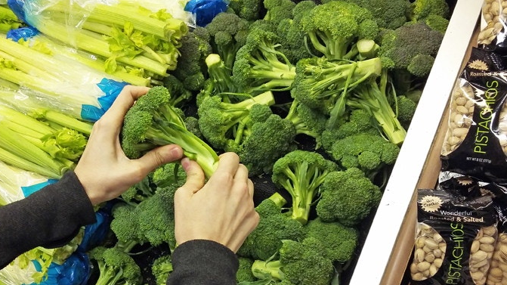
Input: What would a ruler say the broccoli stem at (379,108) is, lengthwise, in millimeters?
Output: Approximately 137 millimeters
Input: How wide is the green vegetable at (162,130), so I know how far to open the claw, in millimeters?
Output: Approximately 115 millimeters
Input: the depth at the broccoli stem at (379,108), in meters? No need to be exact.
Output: Approximately 1.45 meters
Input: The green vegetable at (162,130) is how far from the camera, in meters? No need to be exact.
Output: Approximately 1.33 meters
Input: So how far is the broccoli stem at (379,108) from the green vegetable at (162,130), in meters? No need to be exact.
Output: Approximately 0.44 meters
